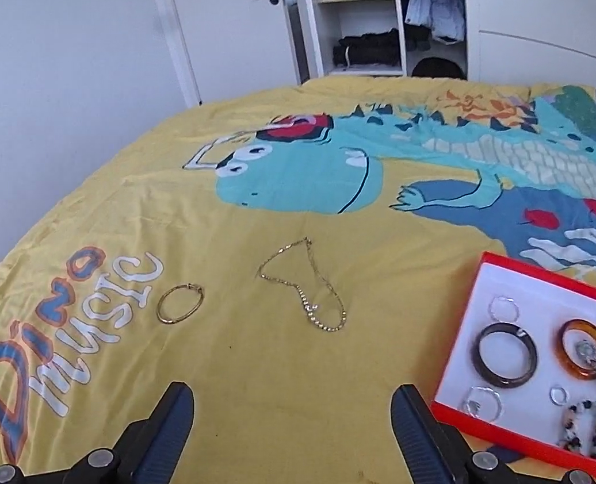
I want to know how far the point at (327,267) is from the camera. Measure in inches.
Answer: About 17.5 in from the camera.
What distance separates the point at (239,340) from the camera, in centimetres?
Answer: Maybe 38.2 cm.
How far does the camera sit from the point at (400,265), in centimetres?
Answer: The depth is 42.8 cm.
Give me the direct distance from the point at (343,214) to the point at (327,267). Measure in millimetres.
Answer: The distance is about 118 mm.
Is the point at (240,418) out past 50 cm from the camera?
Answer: no
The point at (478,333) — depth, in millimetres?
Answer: Depth: 332 mm.
